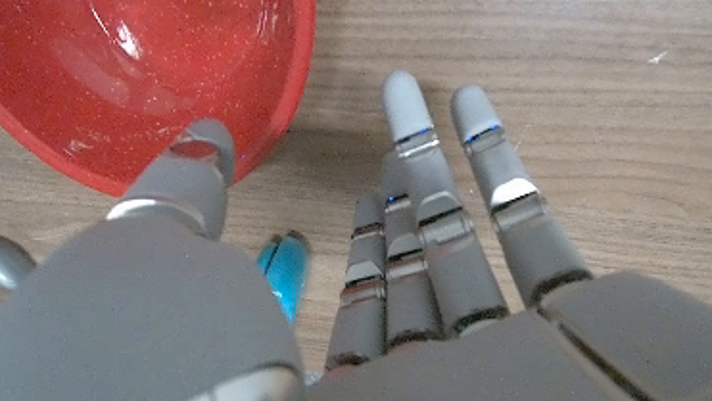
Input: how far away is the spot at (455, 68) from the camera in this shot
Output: 209 millimetres.
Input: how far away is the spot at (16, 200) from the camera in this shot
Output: 276 millimetres.
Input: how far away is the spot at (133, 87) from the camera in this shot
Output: 228 millimetres.
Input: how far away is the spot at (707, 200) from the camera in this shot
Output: 219 millimetres.
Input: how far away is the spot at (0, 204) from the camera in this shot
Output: 279 millimetres.
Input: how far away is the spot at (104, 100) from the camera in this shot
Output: 222 millimetres.
